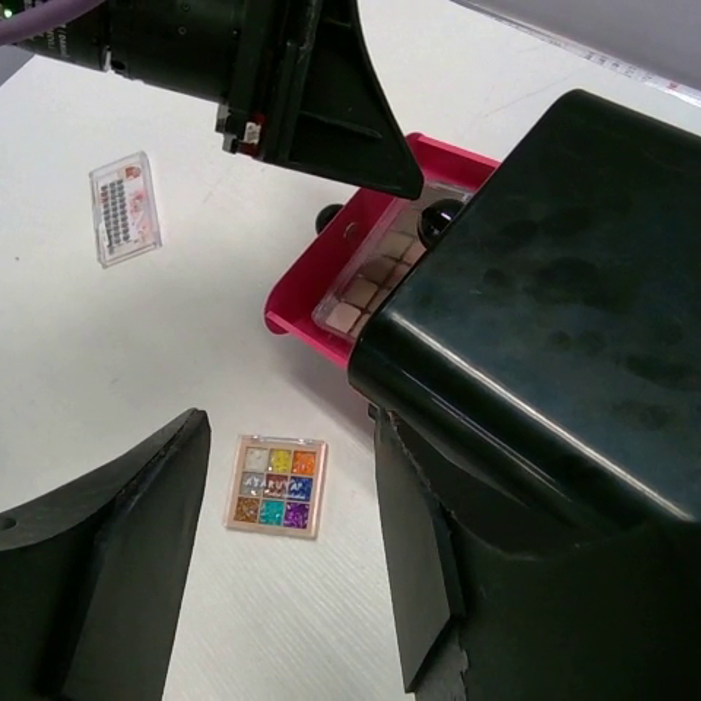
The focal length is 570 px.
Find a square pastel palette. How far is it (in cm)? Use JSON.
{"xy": [275, 500], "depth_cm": 42.2}
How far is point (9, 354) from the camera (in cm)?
54.1
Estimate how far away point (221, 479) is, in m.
0.442
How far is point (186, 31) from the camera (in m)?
0.244
